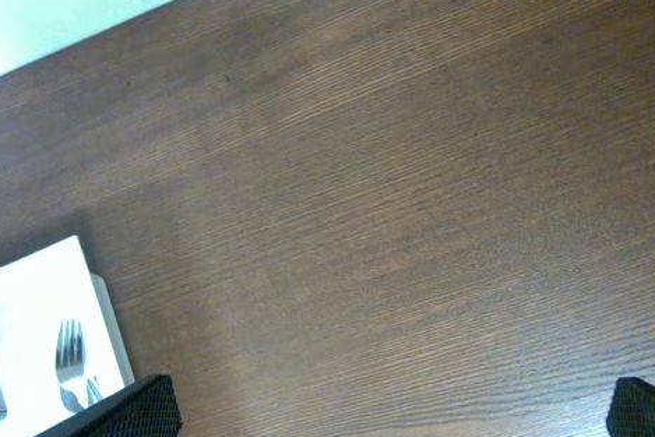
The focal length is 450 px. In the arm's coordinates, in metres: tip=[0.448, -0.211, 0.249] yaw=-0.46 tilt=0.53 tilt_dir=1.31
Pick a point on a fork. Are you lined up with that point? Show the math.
Fork: pixel (71, 345)
Going straight down, the gripper lands at: (427, 309)
Gap right in the image ≈ -0.284 m
Gap up in the image ≈ -0.033 m
Image right, in the arm's axes = (cos(yaw), sin(yaw)) = (cos(-0.46), sin(-0.46)) = (0.896, -0.444)
Image up, in the arm's axes = (-sin(yaw), cos(yaw)) = (0.444, 0.896)
Move = gap right × image right + gap up × image up = -0.284 × (0.896, -0.444) + (-0.033) × (0.444, 0.896) = (-0.269, 0.097) m
Target = tip + move = (0.448, -0.211) + (-0.269, 0.097) = (0.179, -0.114) m
Distance to move = √((-0.269)² + 0.097²) = 0.286 m
Lined up (within 0.02 m)? 0.286 ≥ 0.02, so no
